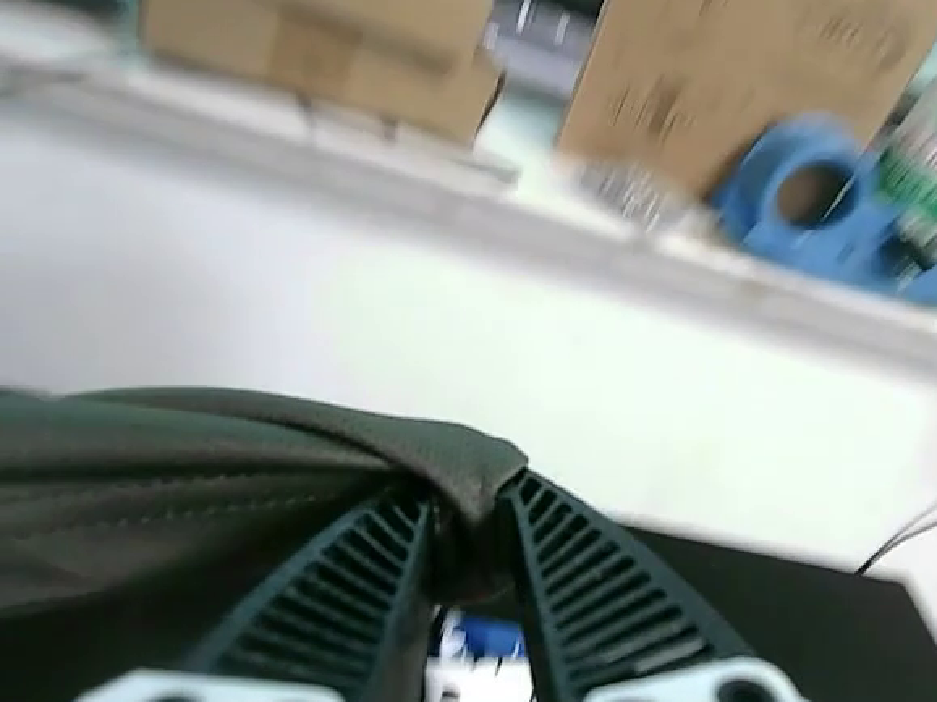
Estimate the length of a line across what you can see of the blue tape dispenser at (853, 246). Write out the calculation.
Physical size ≈ 14.8 cm
Endpoints: (752, 149), (911, 301)
Size in the image = sqrt((911 - 752)^2 + (301 - 149)^2) = 220 px
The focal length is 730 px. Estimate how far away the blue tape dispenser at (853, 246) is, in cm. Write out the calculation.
Distance from the camera = focal length * physical size / size in the image = 730 * 14.8 / 220 = 49.1 cm
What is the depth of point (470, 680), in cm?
43.8
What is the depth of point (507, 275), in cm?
48.4
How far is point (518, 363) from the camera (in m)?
0.529
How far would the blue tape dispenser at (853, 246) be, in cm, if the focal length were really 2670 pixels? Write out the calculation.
Distance from the camera = focal length * physical size / size in the image = 2670 * 14.8 / 220 = 179.6 cm
